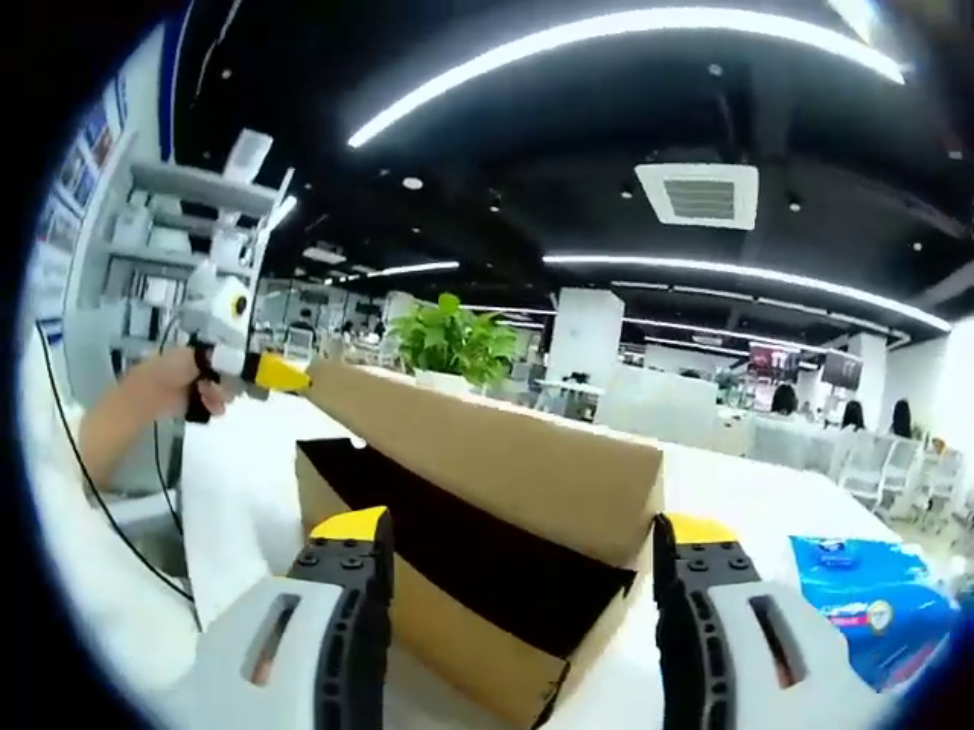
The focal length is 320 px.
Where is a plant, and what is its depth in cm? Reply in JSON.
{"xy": [445, 338], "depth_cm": 78.3}
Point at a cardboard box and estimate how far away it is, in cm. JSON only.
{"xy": [495, 479], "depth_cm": 11.3}
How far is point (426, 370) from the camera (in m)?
0.815
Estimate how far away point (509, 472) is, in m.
0.112
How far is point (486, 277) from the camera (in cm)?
523.5
